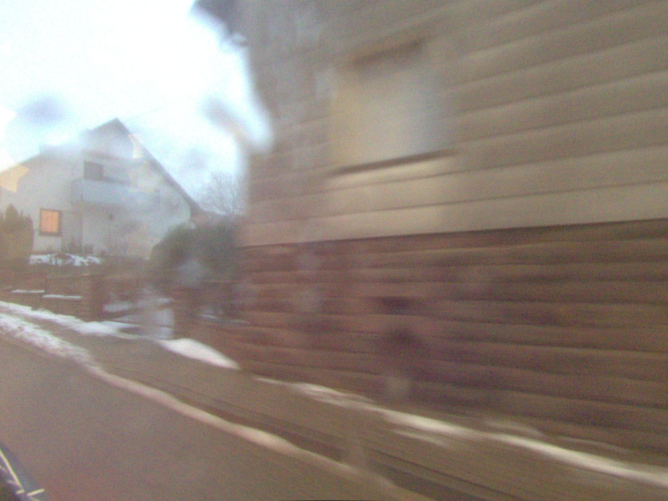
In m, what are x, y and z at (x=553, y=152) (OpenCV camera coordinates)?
(1.82, -0.79, 3.46)

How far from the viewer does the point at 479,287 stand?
12.3 ft

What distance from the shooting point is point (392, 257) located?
13.7 ft

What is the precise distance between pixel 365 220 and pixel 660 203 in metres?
2.45

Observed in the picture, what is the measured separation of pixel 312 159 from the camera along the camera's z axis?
185 inches

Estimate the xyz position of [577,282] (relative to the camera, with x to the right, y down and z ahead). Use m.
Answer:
(1.97, 0.25, 3.37)

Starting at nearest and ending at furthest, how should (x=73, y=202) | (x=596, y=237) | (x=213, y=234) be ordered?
1. (x=596, y=237)
2. (x=213, y=234)
3. (x=73, y=202)

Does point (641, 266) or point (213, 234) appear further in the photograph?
point (213, 234)

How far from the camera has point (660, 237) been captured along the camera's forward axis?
3126 mm

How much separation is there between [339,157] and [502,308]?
7.39 feet

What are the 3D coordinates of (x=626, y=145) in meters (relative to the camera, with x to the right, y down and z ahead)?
(2.26, -0.79, 3.23)

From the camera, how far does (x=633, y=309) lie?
3159 mm

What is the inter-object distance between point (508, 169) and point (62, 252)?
2330 centimetres

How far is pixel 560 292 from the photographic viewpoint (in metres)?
3.41

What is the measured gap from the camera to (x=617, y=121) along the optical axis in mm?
3257

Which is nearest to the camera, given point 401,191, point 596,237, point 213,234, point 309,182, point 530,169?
point 596,237

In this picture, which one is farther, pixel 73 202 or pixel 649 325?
pixel 73 202

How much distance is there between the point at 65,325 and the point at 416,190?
8.72m

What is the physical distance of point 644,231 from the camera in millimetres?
3154

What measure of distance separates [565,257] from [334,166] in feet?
7.89

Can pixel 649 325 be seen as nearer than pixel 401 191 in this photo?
Yes

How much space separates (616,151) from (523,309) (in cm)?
139

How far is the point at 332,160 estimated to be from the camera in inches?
180
